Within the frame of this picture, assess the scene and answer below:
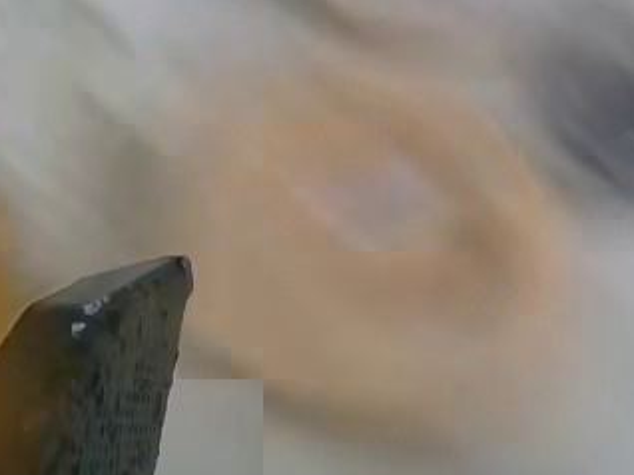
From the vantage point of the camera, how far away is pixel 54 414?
6.4 centimetres

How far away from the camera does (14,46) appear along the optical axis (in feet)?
0.827

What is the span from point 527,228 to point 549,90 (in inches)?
2.73

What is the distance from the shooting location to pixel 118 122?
24.1 centimetres

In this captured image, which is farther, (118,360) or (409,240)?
(409,240)

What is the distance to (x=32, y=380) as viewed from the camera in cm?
6.7

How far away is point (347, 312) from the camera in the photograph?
0.732ft

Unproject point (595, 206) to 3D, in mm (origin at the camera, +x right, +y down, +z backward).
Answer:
(102, -11, -279)

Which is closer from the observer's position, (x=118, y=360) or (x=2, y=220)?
(x=118, y=360)

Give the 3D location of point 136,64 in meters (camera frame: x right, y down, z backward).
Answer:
(-0.058, -0.056, -0.256)

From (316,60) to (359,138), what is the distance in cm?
3.6

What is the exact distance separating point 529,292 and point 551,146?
0.068 m

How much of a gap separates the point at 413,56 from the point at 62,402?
246 millimetres

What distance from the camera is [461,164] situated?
0.265 metres

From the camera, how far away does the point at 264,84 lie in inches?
10.22

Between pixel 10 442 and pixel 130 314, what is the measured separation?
0.073 feet

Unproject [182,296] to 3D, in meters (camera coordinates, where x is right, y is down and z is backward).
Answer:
(-0.017, 0.008, -0.104)

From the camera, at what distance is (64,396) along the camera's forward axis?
6.6 centimetres

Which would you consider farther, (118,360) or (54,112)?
(54,112)

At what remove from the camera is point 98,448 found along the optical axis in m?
0.073

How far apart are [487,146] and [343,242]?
79 millimetres
